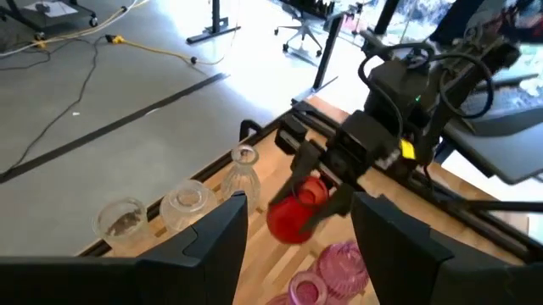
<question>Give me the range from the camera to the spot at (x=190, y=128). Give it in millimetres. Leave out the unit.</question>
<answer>2059</answer>
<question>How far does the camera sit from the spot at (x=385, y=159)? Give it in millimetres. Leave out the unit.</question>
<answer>297</answer>
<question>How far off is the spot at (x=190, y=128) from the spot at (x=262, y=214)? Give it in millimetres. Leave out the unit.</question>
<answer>1735</answer>
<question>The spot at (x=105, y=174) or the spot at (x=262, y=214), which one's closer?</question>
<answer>spot at (x=262, y=214)</answer>
